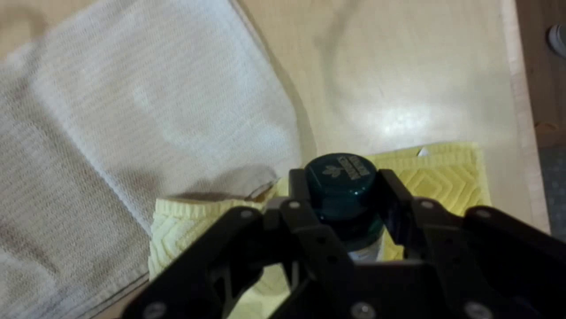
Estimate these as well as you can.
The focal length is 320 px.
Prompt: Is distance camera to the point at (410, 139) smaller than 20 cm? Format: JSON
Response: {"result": false}

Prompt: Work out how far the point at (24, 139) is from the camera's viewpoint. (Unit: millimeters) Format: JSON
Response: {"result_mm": 273}

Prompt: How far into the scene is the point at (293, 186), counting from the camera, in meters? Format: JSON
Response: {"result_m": 0.148}

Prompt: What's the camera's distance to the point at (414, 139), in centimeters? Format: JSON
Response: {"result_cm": 31.2}

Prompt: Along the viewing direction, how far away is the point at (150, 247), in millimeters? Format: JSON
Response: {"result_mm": 288}

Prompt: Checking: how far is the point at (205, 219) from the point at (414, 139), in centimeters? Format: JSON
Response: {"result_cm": 20.8}

